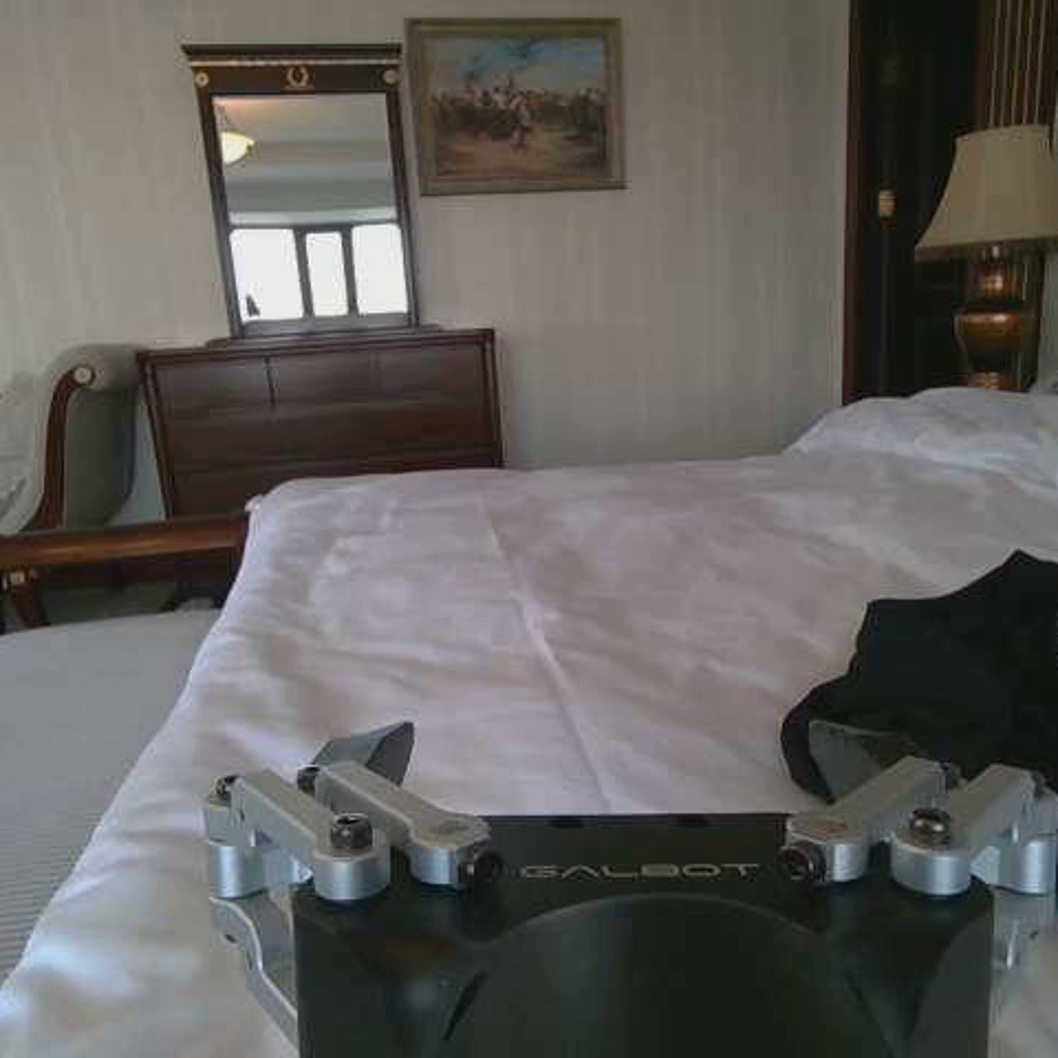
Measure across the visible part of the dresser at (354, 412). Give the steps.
Actual size ≈ 111.4 cm
Edges: (156, 434), (496, 398)
Apparent size = √((496 - 156)² + (434 - 398)²) = 342 px
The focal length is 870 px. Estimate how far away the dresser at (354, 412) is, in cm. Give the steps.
Depth = focal length × actual size / apparent size = 870 × 111.4 / 342 = 283.4 cm
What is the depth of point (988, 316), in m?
2.401
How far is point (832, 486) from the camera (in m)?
1.255
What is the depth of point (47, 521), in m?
2.577
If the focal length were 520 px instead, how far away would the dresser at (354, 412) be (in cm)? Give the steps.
Depth = focal length × actual size / apparent size = 520 × 111.4 / 342 = 169.4 cm
